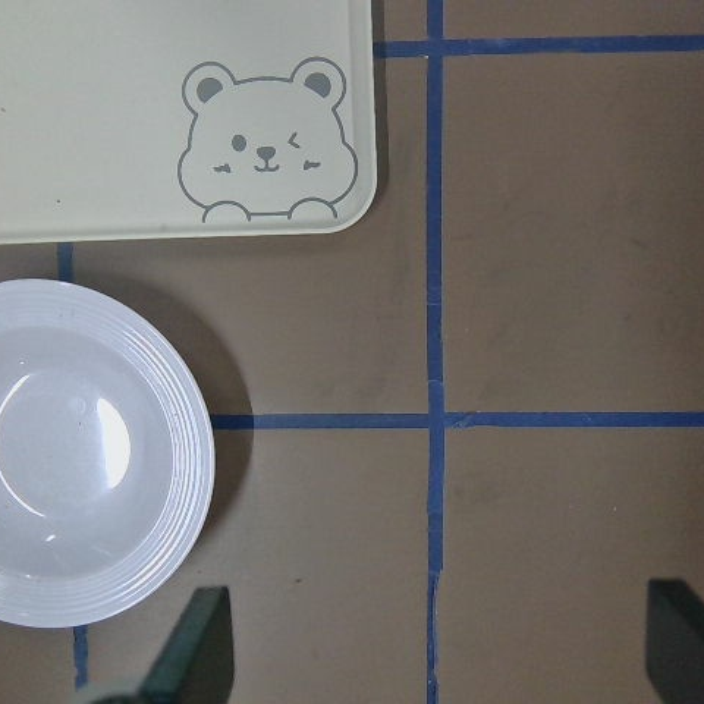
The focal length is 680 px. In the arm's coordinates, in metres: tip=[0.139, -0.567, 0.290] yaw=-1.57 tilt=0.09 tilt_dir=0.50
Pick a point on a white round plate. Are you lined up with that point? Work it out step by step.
White round plate: at (63, 451)
Spot straight below the gripper: (423, 432)
Error right in the image ≈ -0.240 m
Error up in the image ≈ -0.009 m
Image right, in the arm's axes = (cos(yaw), sin(yaw)) = (cos(-1.57), sin(-1.57)) = (0.001, -1.000)
Image up, in the arm's axes = (-sin(yaw), cos(yaw)) = (1.000, 0.001)
Move = error right × image right + error up × image up = -0.240 × (0.001, -1.000) + (-0.009) × (1.000, 0.001) = (-0.009, 0.240) m
Goal = tip + move = (0.139, -0.567) + (-0.009, 0.240) = (0.130, -0.327) m
Distance to move = √((-0.009)² + 0.240²) = 0.240 m
Lined up (within 0.02 m)? 0.240 ≥ 0.02, so no
